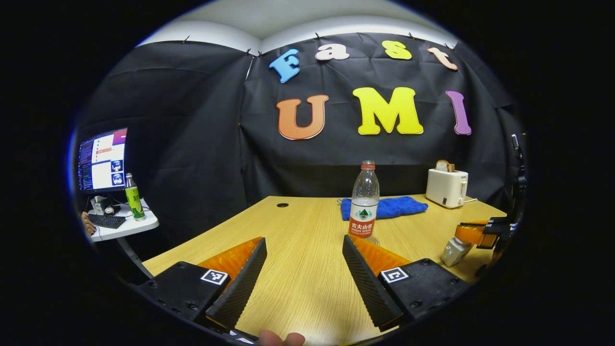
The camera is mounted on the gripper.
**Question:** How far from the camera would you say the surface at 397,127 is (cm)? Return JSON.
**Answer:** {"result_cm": 57.7}

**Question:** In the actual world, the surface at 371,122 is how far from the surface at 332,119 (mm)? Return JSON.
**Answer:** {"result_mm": 178}

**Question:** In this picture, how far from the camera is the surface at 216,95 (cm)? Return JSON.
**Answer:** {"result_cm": 65.9}

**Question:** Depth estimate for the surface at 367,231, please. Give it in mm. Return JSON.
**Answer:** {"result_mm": 291}

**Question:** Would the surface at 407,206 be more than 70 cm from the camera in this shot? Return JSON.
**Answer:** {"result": false}

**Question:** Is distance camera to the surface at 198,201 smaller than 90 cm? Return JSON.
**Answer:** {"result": true}

